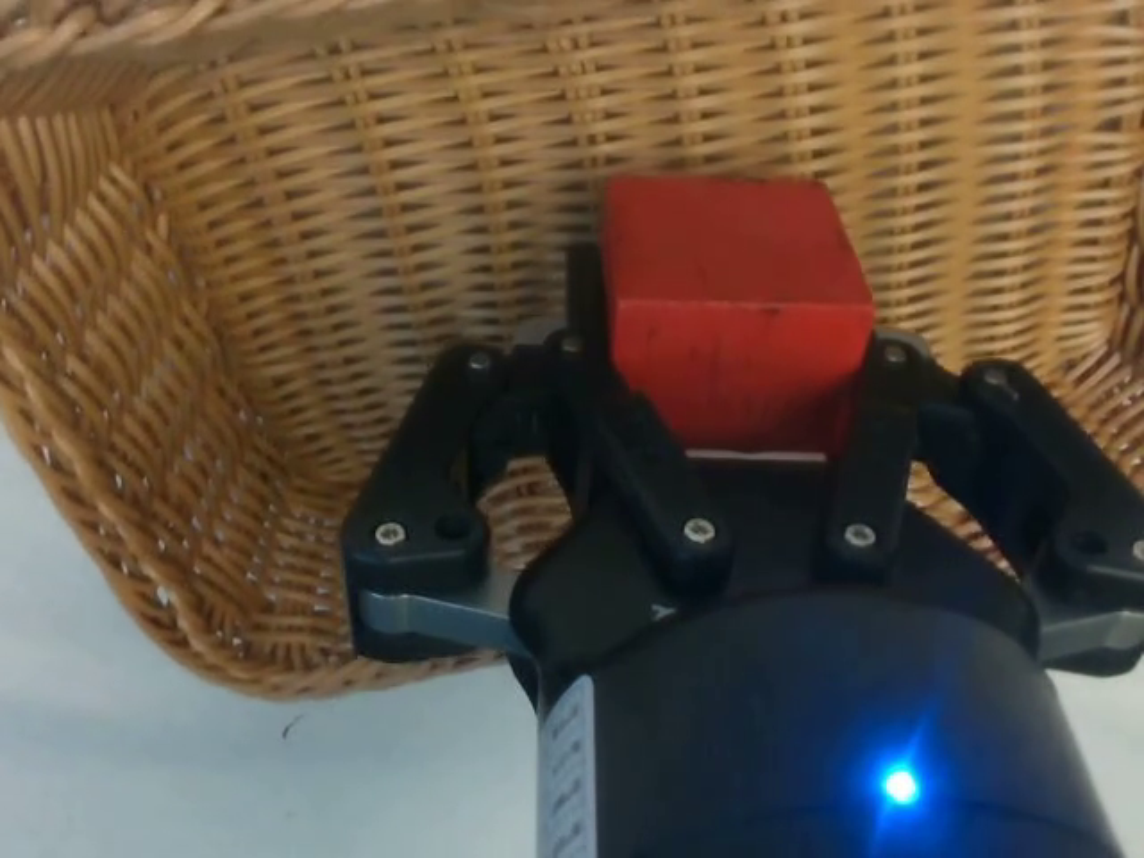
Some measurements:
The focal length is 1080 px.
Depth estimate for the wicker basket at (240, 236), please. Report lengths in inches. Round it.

10

